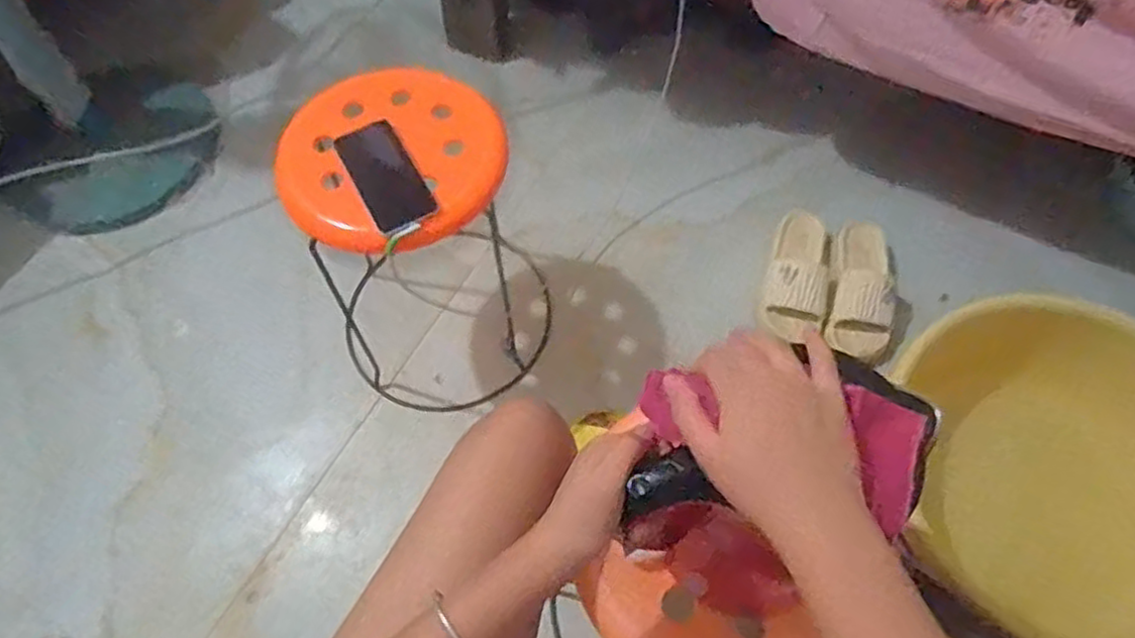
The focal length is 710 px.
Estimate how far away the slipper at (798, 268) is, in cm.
118.7
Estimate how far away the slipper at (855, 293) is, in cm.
118.3
